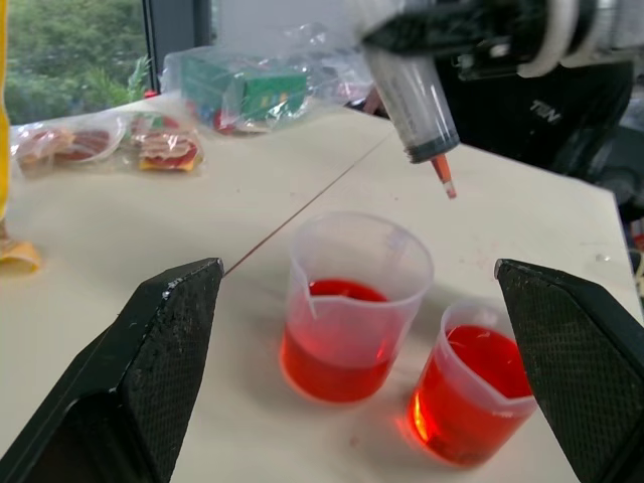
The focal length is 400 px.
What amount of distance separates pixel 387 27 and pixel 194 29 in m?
0.932

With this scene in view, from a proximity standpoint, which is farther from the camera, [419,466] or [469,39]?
[419,466]

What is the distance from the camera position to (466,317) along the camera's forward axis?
265mm

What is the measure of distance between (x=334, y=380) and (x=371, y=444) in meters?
0.049

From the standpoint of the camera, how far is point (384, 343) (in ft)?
0.825

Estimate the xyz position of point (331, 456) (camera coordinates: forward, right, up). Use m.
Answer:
(0.252, 0.006, -0.136)

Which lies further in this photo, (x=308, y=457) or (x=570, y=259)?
(x=570, y=259)

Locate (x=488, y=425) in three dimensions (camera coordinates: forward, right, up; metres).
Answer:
(0.229, 0.097, -0.105)

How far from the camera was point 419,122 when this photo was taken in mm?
251

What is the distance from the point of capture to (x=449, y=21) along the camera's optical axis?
212 mm

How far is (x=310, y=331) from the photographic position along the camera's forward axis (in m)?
0.250

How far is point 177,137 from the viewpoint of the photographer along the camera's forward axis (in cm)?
49.8

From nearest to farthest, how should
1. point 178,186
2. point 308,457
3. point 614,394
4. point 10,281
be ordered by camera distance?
point 614,394 → point 308,457 → point 10,281 → point 178,186

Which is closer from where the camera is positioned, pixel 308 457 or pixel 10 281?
pixel 308 457

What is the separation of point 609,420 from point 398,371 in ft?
0.849

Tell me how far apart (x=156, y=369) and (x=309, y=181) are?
1.554 feet

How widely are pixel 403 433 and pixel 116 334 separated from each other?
254 mm

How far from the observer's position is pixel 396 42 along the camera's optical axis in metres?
0.221

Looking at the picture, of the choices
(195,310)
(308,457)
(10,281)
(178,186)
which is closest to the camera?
(195,310)

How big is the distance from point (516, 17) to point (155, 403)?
9.76 inches

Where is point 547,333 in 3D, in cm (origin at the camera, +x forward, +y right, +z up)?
(7.9, 4.5, -1.8)

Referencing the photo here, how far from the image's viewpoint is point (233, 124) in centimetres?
58.2

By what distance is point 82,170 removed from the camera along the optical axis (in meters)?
0.463
